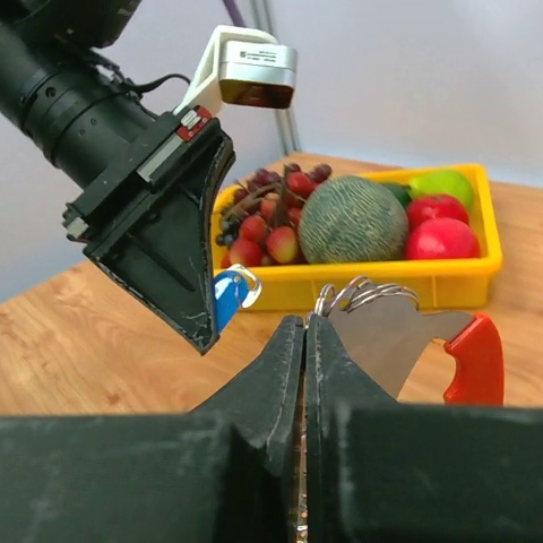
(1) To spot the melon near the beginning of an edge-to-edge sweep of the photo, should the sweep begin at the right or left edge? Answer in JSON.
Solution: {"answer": "right"}
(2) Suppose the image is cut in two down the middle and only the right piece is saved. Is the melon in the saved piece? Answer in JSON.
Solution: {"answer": "yes"}
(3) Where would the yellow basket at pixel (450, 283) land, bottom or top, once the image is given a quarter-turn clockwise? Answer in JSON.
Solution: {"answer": "bottom"}
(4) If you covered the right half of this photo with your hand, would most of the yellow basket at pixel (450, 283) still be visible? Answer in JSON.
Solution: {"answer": "no"}
